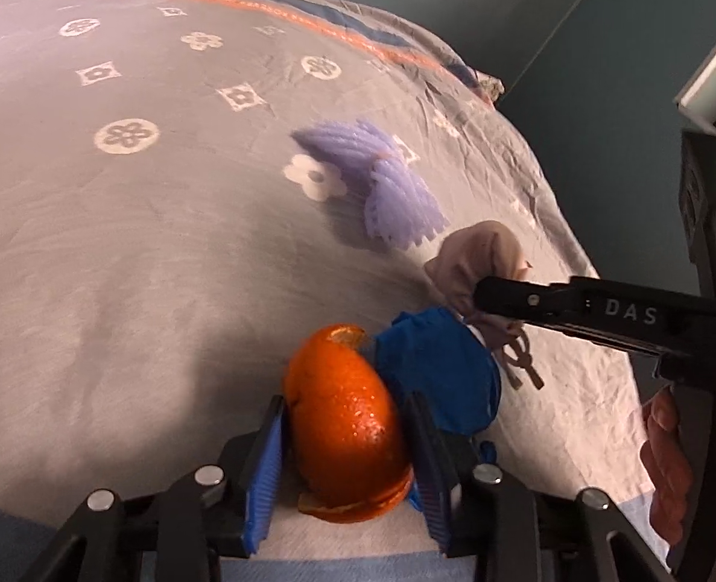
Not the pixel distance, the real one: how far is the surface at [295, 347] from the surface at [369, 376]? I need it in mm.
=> 54 millimeters
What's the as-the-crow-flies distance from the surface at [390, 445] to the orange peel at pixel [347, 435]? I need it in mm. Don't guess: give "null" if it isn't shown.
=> 14 millimeters
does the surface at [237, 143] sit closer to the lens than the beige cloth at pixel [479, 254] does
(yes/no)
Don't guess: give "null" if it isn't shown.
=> No
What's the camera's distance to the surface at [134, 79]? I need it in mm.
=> 227 millimeters
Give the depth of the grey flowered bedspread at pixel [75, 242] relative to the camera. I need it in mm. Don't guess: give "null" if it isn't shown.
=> 135 millimeters
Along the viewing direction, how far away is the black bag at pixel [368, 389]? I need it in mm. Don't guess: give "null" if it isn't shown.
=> null
